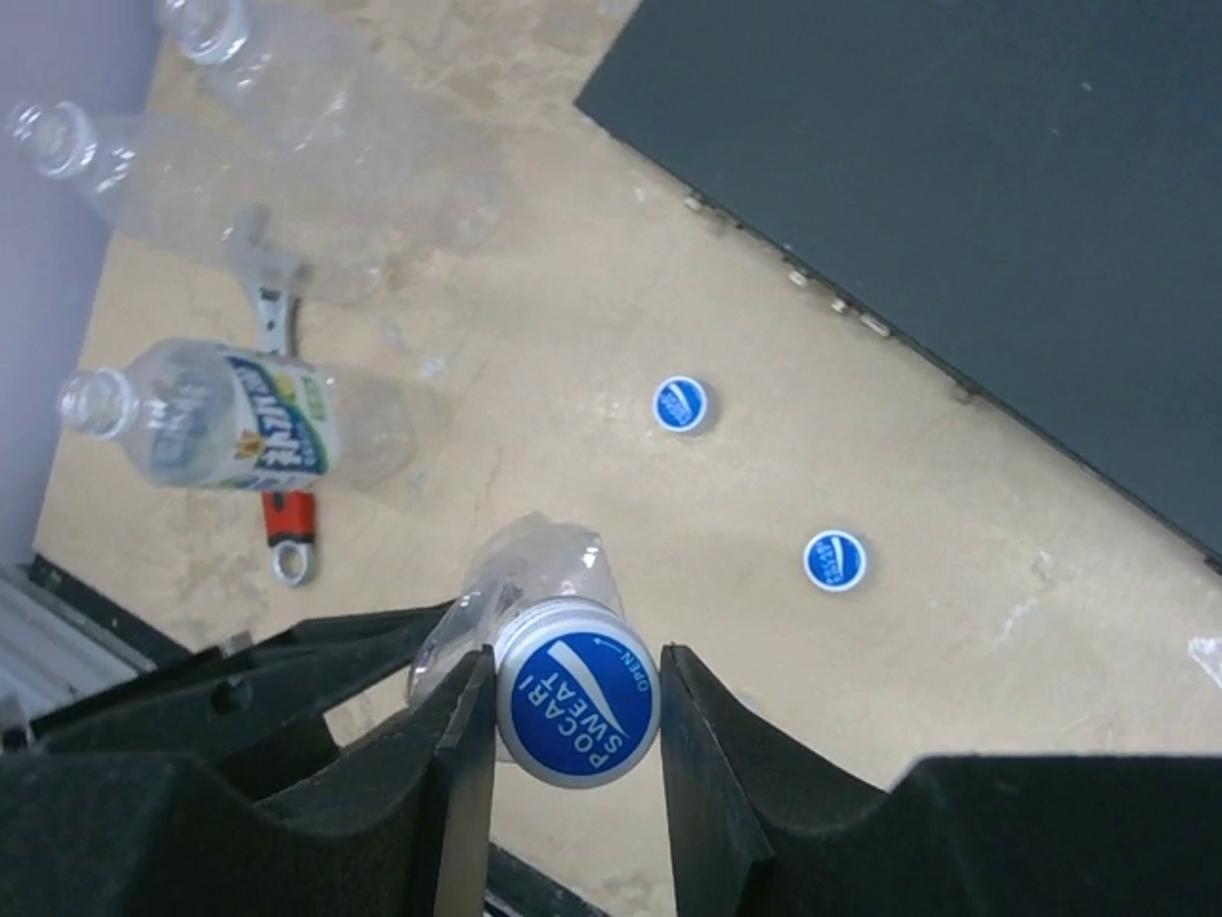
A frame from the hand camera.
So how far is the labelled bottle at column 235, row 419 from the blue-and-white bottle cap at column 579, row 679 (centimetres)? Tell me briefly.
Looks like 31.1 centimetres.
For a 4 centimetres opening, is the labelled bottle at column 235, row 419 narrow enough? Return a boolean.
False
